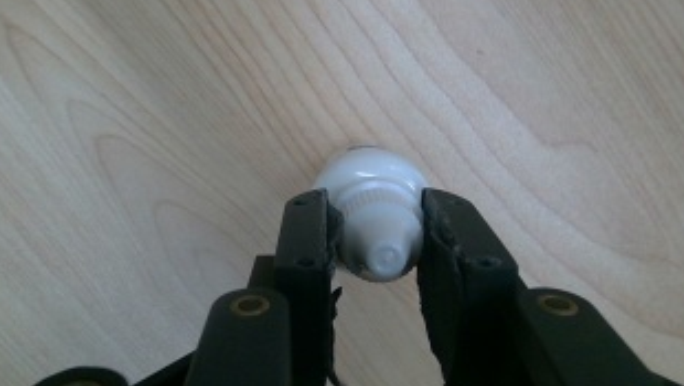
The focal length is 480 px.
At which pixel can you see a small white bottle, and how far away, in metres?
[367,177], 0.119 metres

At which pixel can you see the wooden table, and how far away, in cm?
(91, 106), 16.0 cm

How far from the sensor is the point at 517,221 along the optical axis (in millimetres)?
165

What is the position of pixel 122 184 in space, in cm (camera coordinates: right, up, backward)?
(-7.5, 0.3, -16.3)

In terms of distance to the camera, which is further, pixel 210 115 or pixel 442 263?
pixel 210 115

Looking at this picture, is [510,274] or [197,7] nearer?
[510,274]

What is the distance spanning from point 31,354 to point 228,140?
107 mm

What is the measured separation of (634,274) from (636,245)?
0.034 feet

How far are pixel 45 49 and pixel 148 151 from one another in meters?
0.047

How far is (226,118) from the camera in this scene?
0.528 ft

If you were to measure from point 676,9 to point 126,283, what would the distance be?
0.677ft

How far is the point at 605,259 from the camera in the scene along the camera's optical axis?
0.549 ft

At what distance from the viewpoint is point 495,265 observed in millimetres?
77

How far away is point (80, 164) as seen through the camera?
0.162 metres

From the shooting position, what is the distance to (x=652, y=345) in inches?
6.75

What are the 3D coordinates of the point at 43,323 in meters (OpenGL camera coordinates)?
(-0.108, -0.047, -0.169)

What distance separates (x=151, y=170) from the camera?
16.3 centimetres

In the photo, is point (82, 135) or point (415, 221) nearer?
point (415, 221)

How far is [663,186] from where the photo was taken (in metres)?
0.164
